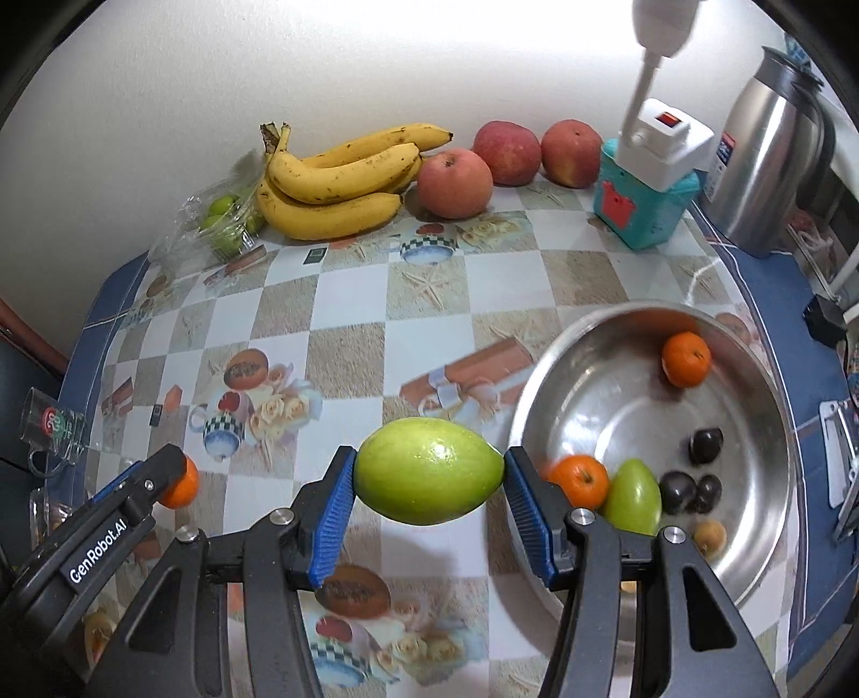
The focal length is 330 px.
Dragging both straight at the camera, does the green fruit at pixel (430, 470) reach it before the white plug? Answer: Yes.
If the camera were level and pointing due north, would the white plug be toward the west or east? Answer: East.
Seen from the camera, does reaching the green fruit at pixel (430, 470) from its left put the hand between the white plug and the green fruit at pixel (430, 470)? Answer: No.
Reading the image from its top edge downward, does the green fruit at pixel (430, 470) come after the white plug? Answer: Yes.
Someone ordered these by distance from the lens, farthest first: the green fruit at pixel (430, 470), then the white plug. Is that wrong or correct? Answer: Wrong.
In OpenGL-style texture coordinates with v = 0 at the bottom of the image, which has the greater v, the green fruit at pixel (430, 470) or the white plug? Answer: The white plug.
